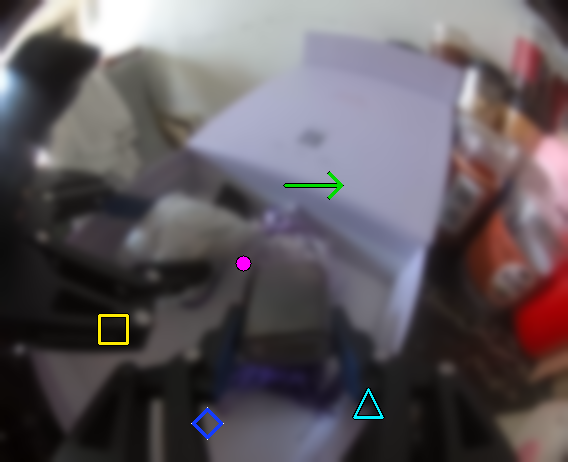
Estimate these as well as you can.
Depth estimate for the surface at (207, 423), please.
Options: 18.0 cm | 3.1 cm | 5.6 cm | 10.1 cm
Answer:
10.1 cm
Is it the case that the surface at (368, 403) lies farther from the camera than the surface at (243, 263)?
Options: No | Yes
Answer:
No
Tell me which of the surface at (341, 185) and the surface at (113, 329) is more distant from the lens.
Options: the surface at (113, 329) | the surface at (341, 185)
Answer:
the surface at (341, 185)
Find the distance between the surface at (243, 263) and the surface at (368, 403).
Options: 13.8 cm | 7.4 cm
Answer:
13.8 cm
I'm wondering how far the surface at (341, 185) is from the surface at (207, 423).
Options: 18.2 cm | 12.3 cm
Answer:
18.2 cm
